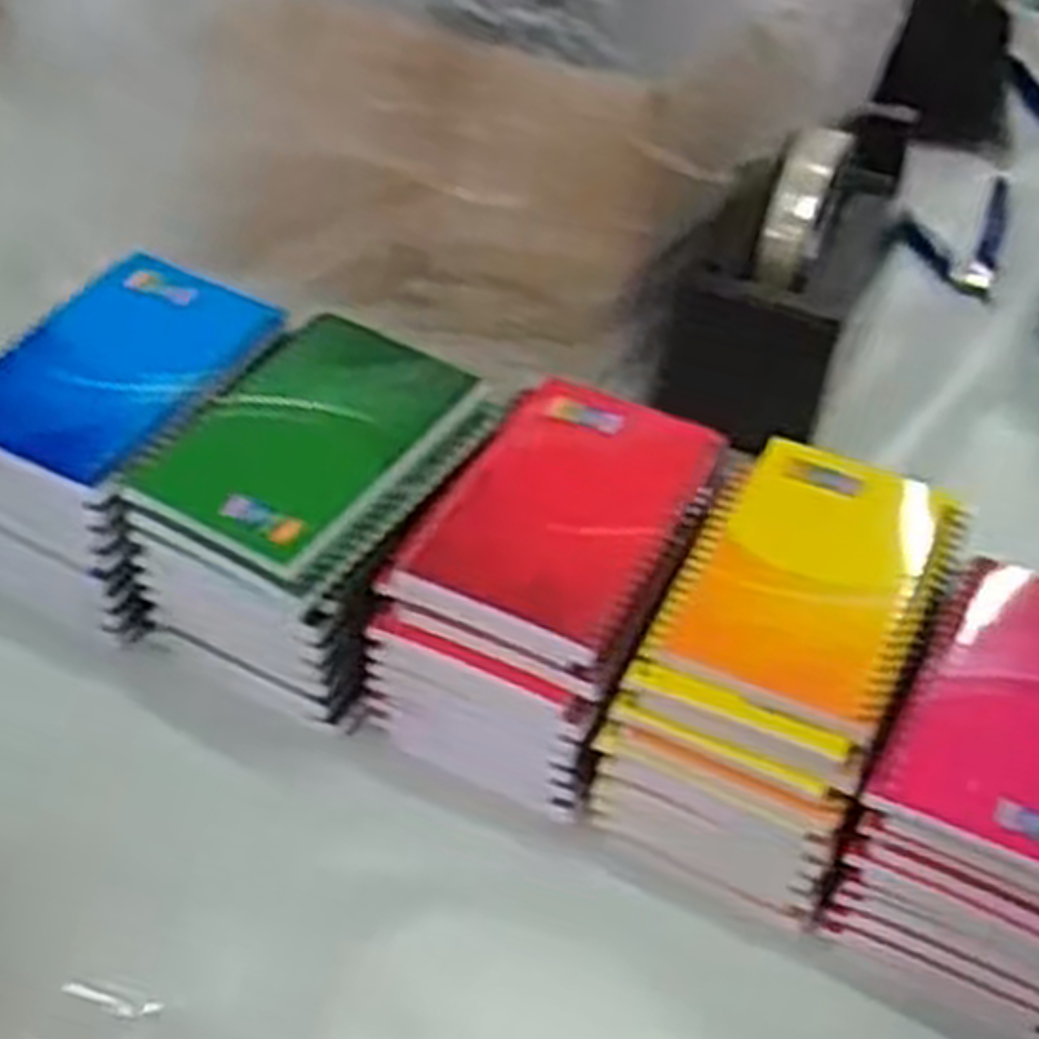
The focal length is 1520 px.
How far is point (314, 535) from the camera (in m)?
0.57
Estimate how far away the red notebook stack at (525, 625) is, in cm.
59.8
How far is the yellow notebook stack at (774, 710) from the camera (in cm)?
58.0
